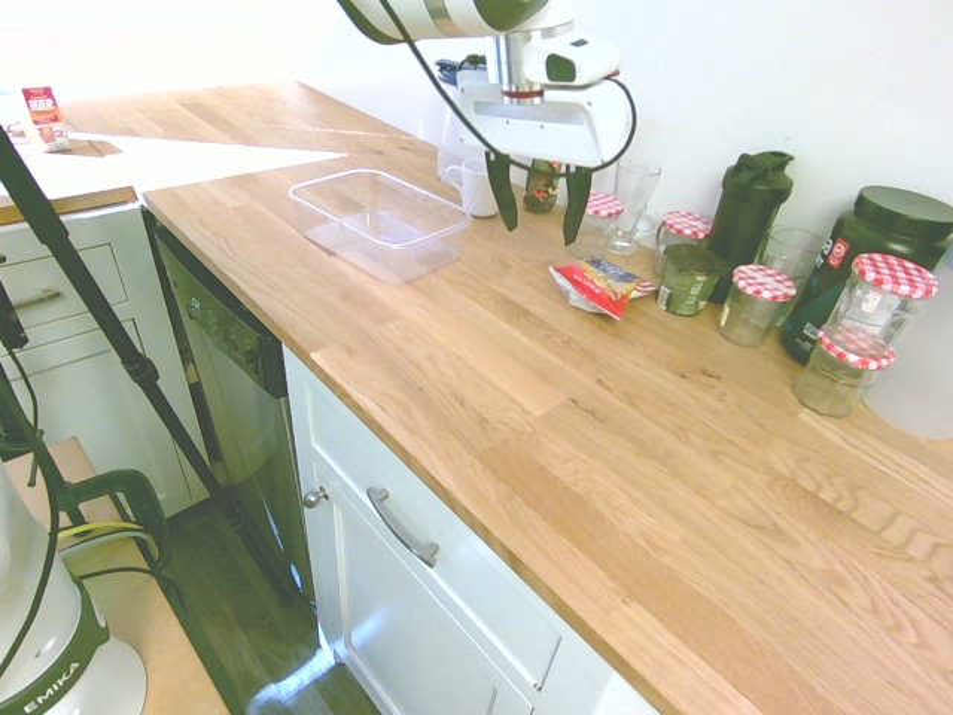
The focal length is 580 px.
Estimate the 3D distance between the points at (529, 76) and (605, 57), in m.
0.070
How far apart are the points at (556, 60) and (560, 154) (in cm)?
9.2
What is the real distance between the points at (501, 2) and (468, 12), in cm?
2.7
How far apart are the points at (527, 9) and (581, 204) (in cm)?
21.5
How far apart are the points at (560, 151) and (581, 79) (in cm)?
8.0
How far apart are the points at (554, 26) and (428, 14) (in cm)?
12.6
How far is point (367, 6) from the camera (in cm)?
49.7
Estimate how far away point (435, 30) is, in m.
0.494
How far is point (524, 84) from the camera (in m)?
0.568
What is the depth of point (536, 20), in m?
0.521
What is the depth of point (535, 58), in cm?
53.6
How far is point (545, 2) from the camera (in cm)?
47.6
